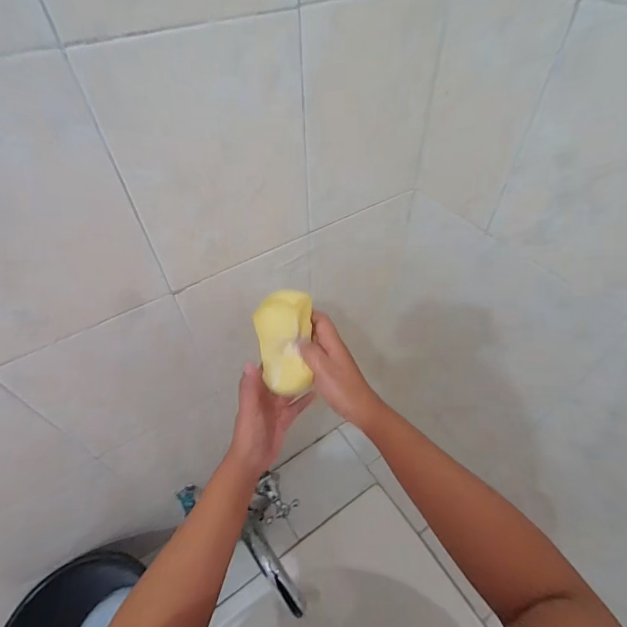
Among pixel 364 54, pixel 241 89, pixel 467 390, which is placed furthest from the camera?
pixel 467 390

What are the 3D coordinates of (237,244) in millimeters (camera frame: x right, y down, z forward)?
(-95, -85, 457)

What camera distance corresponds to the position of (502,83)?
16.16 inches

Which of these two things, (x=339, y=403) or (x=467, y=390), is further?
(x=467, y=390)

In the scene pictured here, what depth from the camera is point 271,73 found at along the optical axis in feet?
1.17

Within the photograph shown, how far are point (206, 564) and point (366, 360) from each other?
1.529 ft

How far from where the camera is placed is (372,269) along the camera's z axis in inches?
26.25

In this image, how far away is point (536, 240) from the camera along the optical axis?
463 mm

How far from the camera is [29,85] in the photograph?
0.876 feet

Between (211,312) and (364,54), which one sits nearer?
(364,54)

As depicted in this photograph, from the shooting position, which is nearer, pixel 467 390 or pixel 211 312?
pixel 211 312

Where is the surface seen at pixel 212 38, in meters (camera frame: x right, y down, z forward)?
(-0.085, -0.231, 0.309)

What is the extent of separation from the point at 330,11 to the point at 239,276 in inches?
11.84

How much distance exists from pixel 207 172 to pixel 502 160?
1.144 feet

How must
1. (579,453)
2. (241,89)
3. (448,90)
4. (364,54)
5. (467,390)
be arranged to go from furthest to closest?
(467,390)
(579,453)
(448,90)
(364,54)
(241,89)

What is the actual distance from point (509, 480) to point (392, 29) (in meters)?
0.71

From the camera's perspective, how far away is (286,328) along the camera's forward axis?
1.295 feet

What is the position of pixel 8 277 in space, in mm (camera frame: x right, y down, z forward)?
(-289, -34, 350)

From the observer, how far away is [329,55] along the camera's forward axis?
1.245ft

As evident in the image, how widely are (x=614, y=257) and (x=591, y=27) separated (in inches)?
8.58

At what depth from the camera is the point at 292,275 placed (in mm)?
548

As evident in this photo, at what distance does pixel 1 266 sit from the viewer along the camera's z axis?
341mm

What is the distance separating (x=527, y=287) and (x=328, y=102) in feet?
1.17
